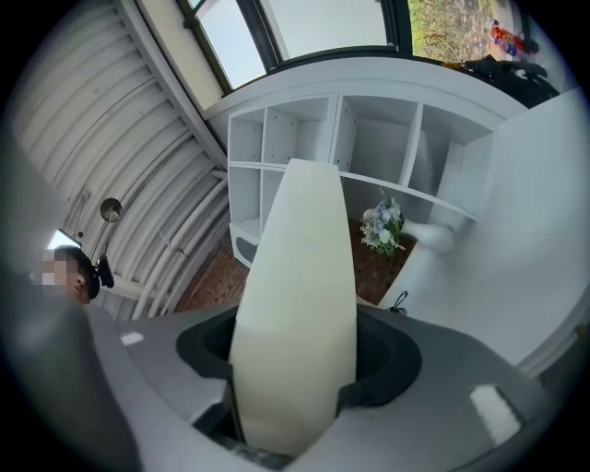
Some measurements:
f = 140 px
Work out how far the point at (245,189) is from the point at (314,113). I need it in m. Number only.
0.625
Point to a shelf, then give the depth in m.
(369,148), 0.573 m
What distance is the point at (208,188) from the camera at in m? Number only.
1.540
